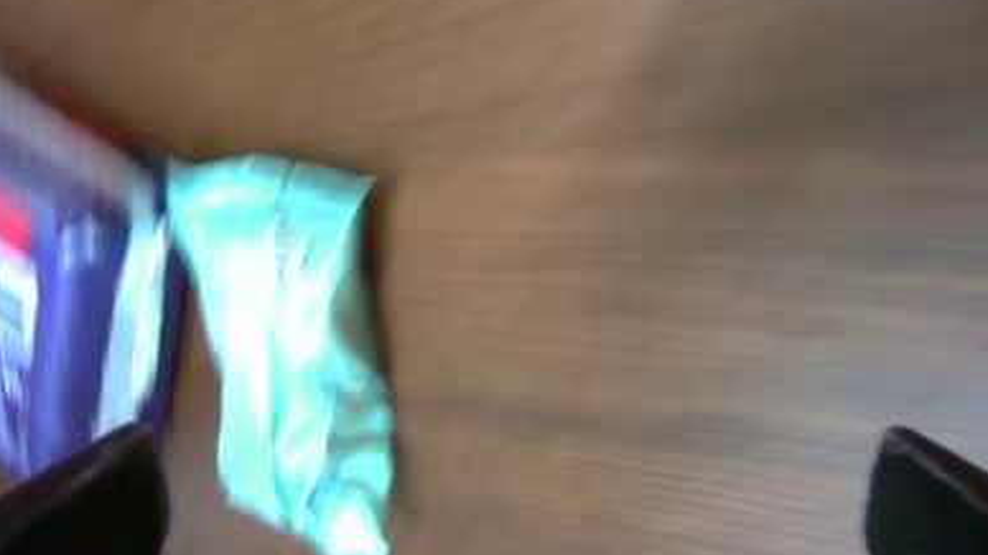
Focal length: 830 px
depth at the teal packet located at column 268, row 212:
225 mm
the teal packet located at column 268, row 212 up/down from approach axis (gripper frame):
Down: 32 mm
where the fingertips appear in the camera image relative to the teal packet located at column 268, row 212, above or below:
Below
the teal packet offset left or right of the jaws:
Left: 67 mm
